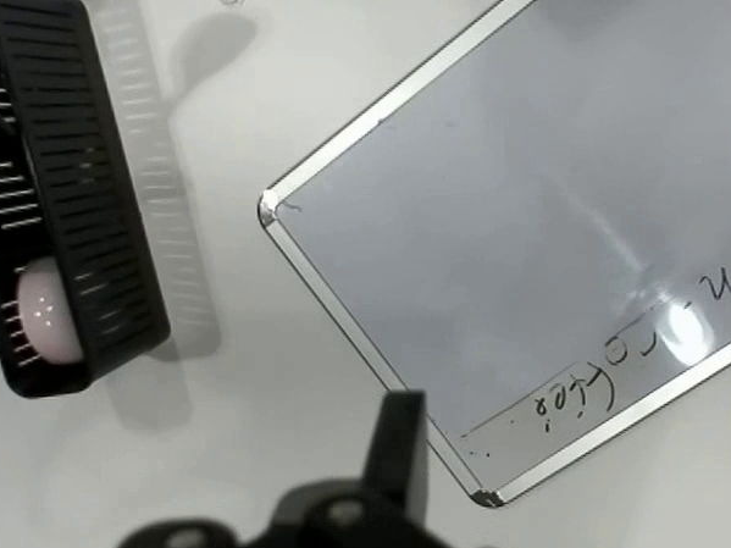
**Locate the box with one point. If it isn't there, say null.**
87,176

